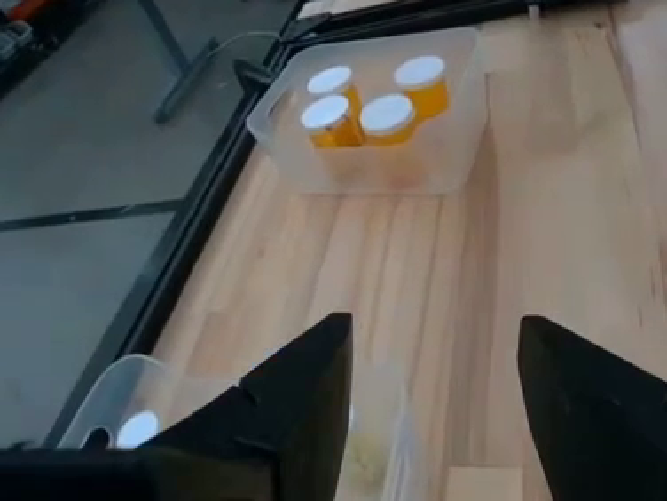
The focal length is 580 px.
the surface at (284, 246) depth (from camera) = 0.512 meters
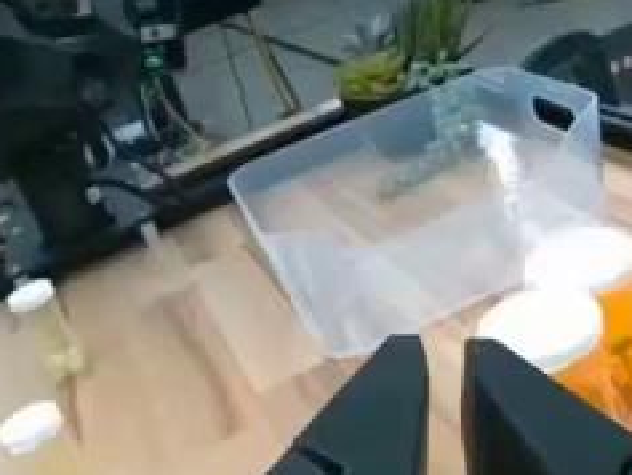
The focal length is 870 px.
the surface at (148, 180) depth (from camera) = 0.775 meters
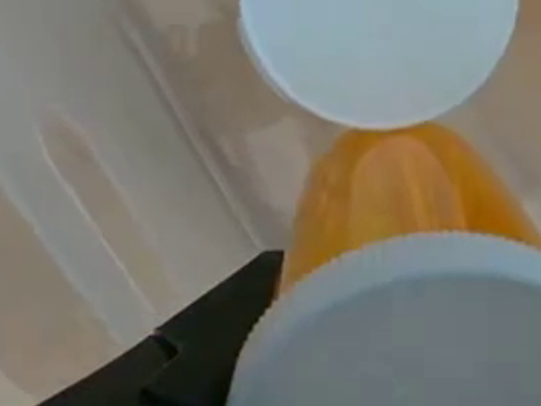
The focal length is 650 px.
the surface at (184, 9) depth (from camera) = 0.170 meters
